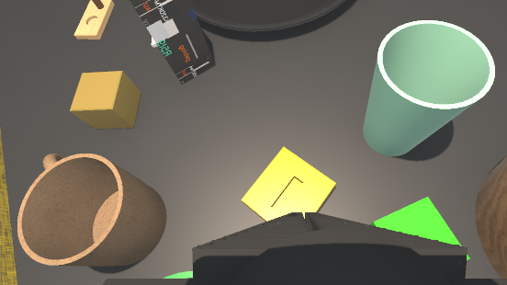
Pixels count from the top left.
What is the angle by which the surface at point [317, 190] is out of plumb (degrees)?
roughly 90 deg

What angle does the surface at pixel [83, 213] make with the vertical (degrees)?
roughly 2 deg

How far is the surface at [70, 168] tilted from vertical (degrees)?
roughly 0 deg

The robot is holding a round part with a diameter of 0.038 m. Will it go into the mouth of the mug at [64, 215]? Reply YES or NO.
YES

